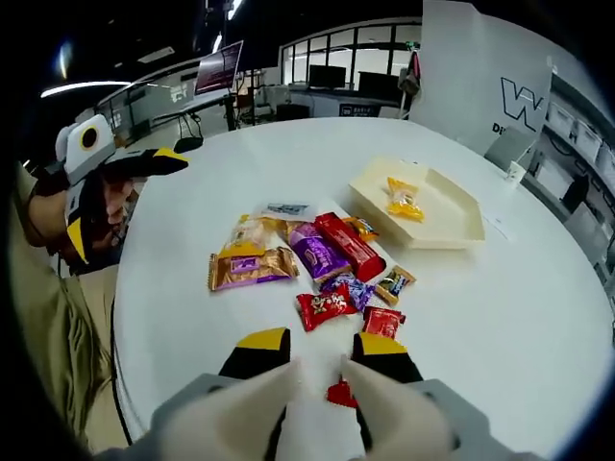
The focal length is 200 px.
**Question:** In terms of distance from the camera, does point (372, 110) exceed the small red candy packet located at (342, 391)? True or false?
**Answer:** true

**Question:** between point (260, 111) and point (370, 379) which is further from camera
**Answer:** point (260, 111)

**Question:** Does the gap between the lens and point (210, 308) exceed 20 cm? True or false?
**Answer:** false

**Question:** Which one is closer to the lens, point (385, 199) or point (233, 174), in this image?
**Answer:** point (385, 199)

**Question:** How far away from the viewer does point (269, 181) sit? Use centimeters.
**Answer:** roughly 30.5 cm

